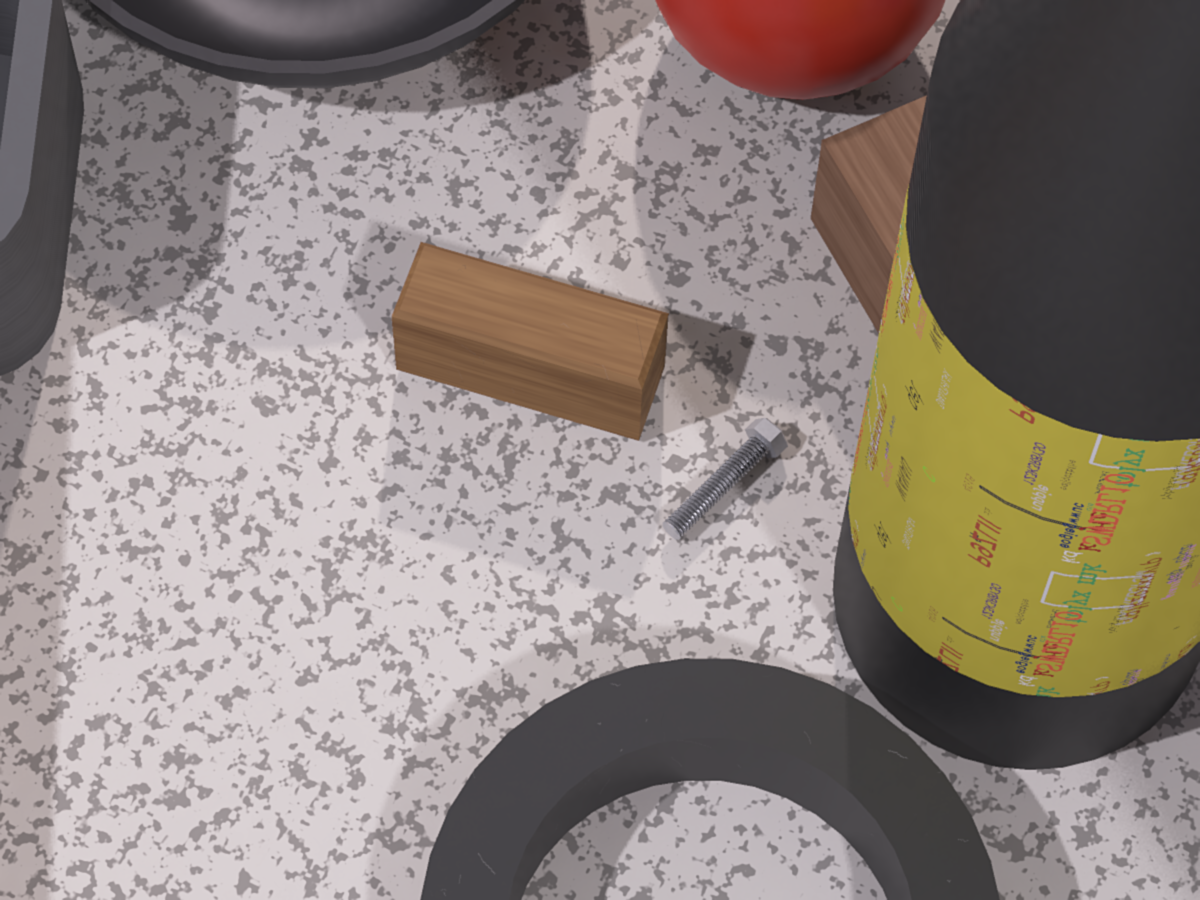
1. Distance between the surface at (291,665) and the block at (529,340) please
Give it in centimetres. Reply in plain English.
The surface at (291,665) and the block at (529,340) are 8.0 cm apart.
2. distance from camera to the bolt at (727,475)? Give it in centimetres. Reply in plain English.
The photo places the bolt at (727,475) at a depth of 67.6 cm.
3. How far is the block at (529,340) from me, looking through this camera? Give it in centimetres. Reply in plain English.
The block at (529,340) sits 66.5 cm from the camera.
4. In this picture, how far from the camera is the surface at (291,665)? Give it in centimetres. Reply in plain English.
From the viewpoint of this photo, the surface at (291,665) is 66.3 cm away.
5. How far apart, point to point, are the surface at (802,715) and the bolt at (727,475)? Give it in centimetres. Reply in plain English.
The actual distance between the surface at (802,715) and the bolt at (727,475) is close to 6.3 cm.
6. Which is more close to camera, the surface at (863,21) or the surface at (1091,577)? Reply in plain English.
Of the surface at (863,21) and the surface at (1091,577), the lower depth value goes to the surface at (1091,577).
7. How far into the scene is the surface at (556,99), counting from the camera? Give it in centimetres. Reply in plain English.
Looking through the camera, the surface at (556,99) is about 72.0 cm away.
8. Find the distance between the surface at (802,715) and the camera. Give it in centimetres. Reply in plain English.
Relative to the camera, the surface at (802,715) sits at a depth of 63.4 cm.
